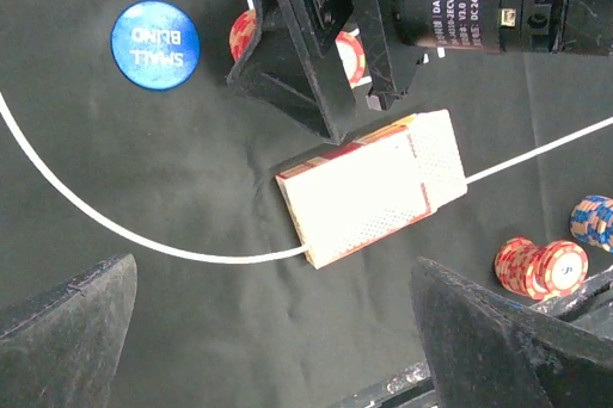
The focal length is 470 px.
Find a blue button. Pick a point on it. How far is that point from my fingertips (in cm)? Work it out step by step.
Where the fingertips would meet: at (272, 268), depth ≈ 14.9 cm
Blue button: at (155, 37), depth ≈ 26.8 cm
Forward = object depth - fingertip depth = 26.8 - 14.9 = 11.9 cm
Right of the fingertips ≈ -6.8 cm
Down from the fingertips ≈ -11.8 cm
Distance = sqrt(forward^2 + right^2 + down^2) = sqrt(11.9^2 + (-6.8)^2 + (-11.8)^2) = 18.1 cm
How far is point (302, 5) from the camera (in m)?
0.160
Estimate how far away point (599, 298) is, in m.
0.434
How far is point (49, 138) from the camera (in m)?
0.266
